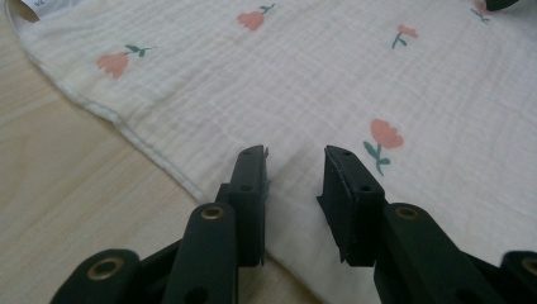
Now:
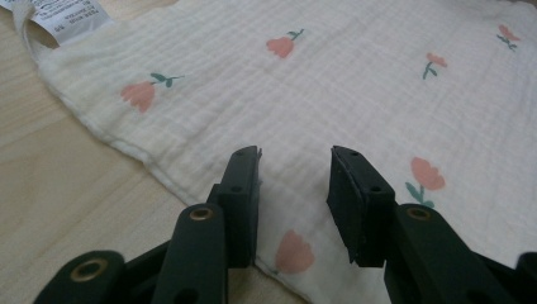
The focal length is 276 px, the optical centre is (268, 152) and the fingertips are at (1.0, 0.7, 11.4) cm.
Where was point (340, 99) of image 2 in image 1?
[305, 66]
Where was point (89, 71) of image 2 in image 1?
[67, 42]
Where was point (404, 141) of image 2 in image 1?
[366, 104]
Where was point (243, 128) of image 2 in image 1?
[210, 93]
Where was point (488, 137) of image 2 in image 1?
[451, 101]
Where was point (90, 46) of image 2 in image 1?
[69, 20]
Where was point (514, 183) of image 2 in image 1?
[473, 142]
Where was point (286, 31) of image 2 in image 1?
[258, 5]
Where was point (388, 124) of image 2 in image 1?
[351, 89]
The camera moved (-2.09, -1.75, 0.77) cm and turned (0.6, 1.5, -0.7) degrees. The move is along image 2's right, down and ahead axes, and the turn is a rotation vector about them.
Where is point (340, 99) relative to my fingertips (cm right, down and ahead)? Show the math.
Match in image 1: (305, 66)
Lens distortion: small
Without the rotation = (305, 66) rotated by (-0.6, -1.5, 0.7) degrees = (299, 70)
Parallax in x = 299 - 340 = -41 px
Pixels from centre = 299 - 268 = 31 px
Depth = (focal length · move right - pixels from centre · move ahead) / parallax = (276 · (-2.09) - 31 · 0.77) / (-41) = (-576.84 - 23.87) / (-41) = -600.71 / (-41) = 14.7 cm
Right of the camera = (x - centre x) · depth / focal length = (340 - 268) · 14.7 / 276 = 3.8 cm
Down from the camera = (y - centre y) · depth / focal length = (99 - 152) · 14.7 / 276 = -2.8 cm
Offset = (right, down, depth) - fingertips = (3.8, -2.8, 14.7) - (1.0, 0.7, 11.4) = (2.8, -3.5, 3.3) cm
Is that point where the fingertips would close? no
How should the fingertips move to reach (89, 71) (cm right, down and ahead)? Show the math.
Match in image 1: (67, 42)
Lens distortion: small
Without the rotation = (67, 42) rotated by (-0.6, -1.5, 0.7) degrees = (58, 41)
Parallax in x = 58 - 89 = -31 px
Pixels from centre = 58 - 268 = -210 px
Depth = (focal length · move right - pixels from centre · move ahead) / parallax = (276 · (-2.09) - (-210) · 0.77) / (-31) = (-576.84 - (-161.7)) / (-31) = -415.14 / (-31) = 13.4 cm
Right of the camera = (x - centre x) · depth / focal length = (89 - 268) · 13.4 / 276 = -8.7 cm
Down from the camera = (y - centre y) · depth / focal length = (71 - 152) · 13.4 / 276 = -3.9 cm
Offset = (right, down, depth) - fingertips = (-8.7, -3.9, 13.4) - (1.0, 0.7, 11.4) = (-9.7, -4.6, 2.0) cm
Is that point where the fingertips would close? no
